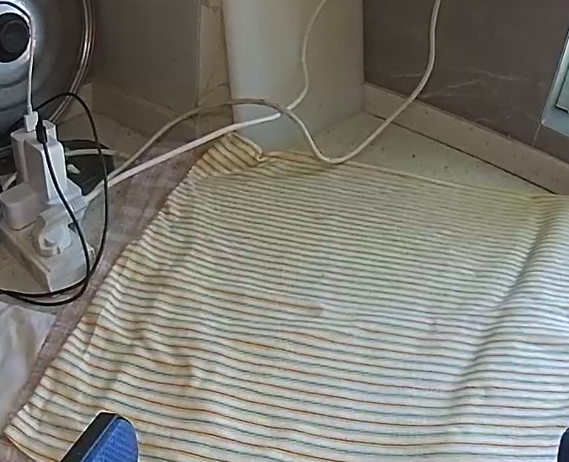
Depth estimate for the power strip located at (47,215), please. I need it in inches.
17.2 inches
What is the depth value of the cutting board located at (291,5)? I need it in inches.
23.9 inches
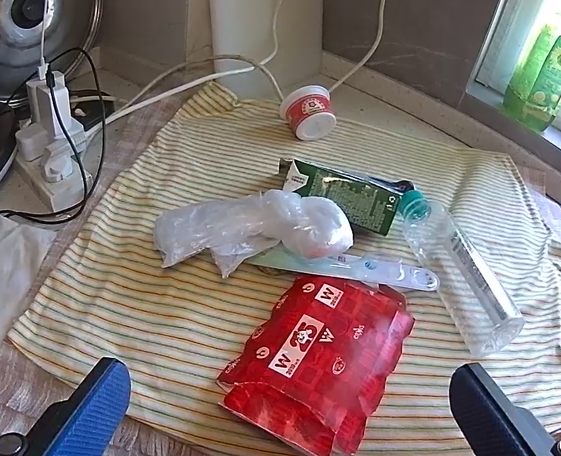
Depth estimate for the tipped red-and-white cup located at (308,112), please. I need it in inches.
18.6 inches
What is the depth value of pixel (192,194)? I need it in inches.
15.9 inches
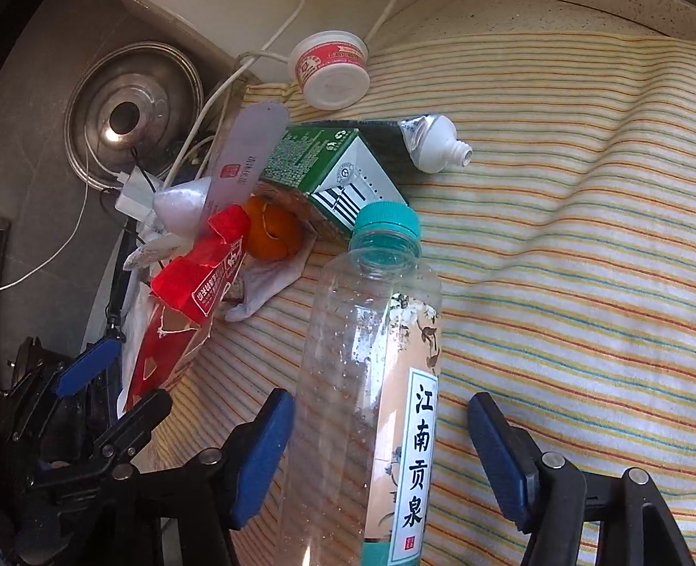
Depth estimate for the striped cloth located at (608,260), please. I need it in inches.
3.8 inches
What is the depth value of pixel (331,74)? I need it in inches.
8.5 inches
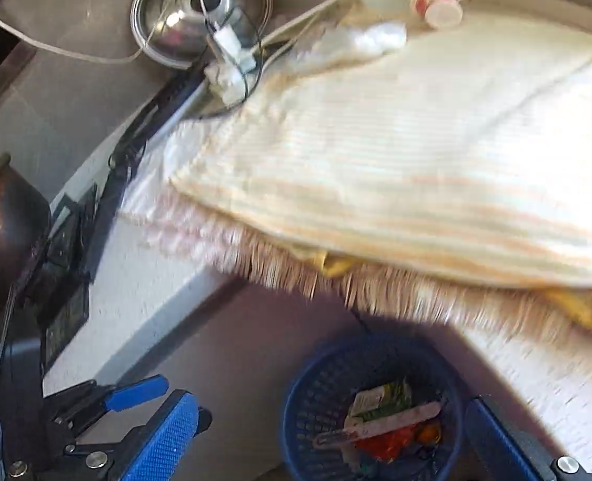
Depth estimate for the pale striped cloth located at (431,154), please. I need it in inches.
8.2 inches
What is the depth value of the speckled tabletop located at (158,279)? I need it in inches.
11.4 inches
